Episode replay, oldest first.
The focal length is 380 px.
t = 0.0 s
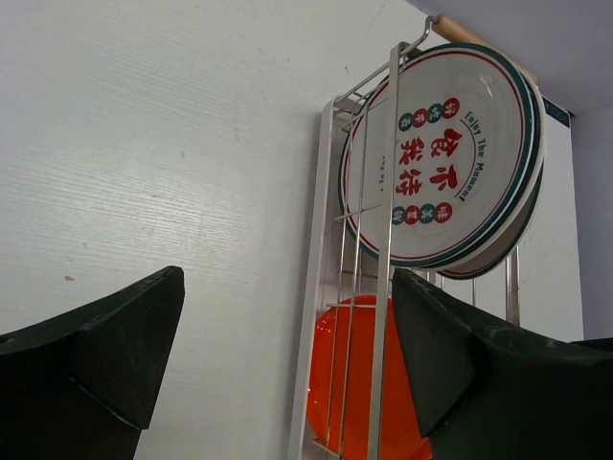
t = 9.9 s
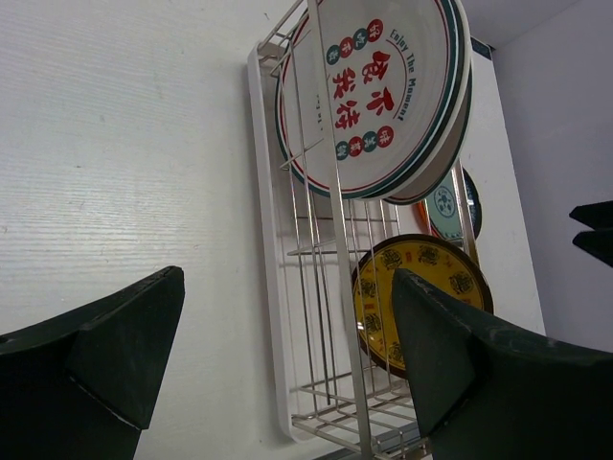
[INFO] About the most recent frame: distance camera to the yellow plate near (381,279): 42cm.
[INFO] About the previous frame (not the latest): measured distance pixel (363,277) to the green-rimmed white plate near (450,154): 18cm.
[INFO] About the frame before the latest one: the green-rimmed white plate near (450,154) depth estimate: 33cm.
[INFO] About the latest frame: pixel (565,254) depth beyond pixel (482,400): 67cm.
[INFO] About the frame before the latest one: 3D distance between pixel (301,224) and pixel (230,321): 13cm.
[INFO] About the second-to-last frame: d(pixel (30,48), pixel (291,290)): 33cm.
